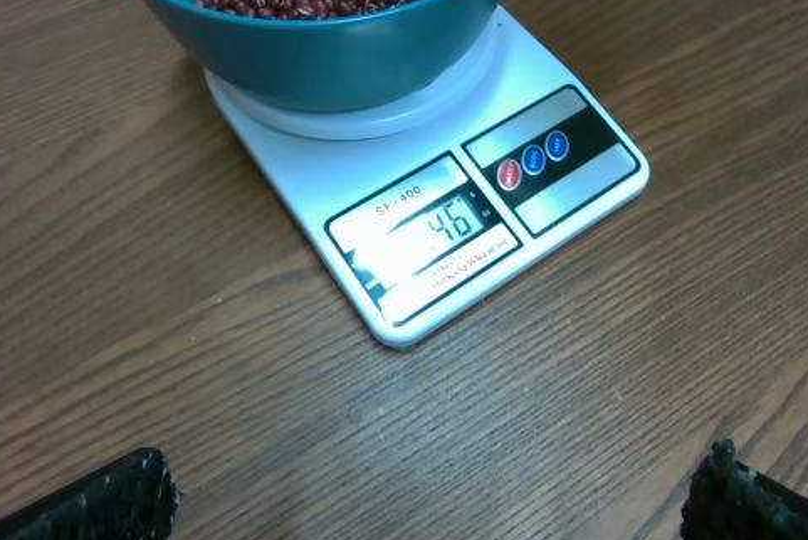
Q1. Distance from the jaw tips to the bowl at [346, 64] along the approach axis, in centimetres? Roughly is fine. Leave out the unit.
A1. 13

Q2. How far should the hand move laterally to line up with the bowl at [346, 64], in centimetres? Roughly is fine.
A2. left: 3

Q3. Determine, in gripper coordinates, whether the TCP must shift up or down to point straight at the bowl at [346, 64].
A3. up

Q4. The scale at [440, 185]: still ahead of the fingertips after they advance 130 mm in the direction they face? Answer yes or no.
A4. yes

